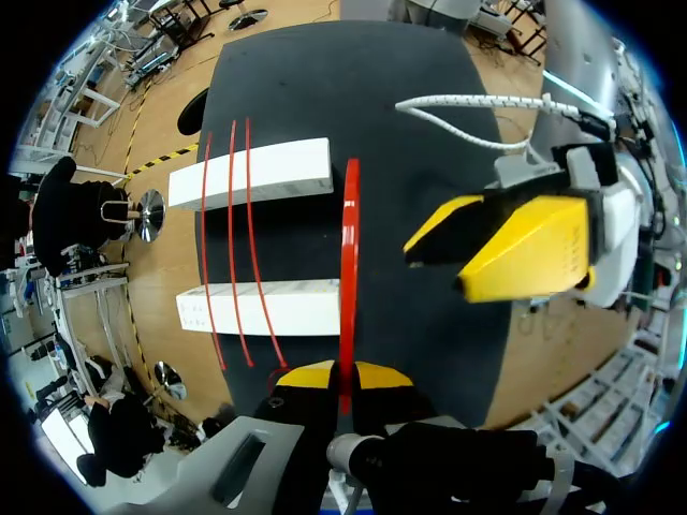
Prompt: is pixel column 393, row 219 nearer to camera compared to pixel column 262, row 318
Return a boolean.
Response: False

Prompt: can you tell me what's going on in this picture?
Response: a fisheye view of a lab shows two robot grippers with yellow-tipped fingers over a dark table, one of them holding a long red strip near thin red strands laid across two white blocks.

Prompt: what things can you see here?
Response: there are two white blocks, three thin red strands, a thicker red strip, grippers with yellow parts, a white cord, a dark table, stools and some lab clutter.

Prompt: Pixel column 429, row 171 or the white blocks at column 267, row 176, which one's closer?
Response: The white blocks at column 267, row 176

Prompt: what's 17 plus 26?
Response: it's 43

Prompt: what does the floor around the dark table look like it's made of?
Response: it looks like a tan, smooth material, maybe wood or vinyl.

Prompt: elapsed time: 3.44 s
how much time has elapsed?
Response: 3.44 s have elapsed.

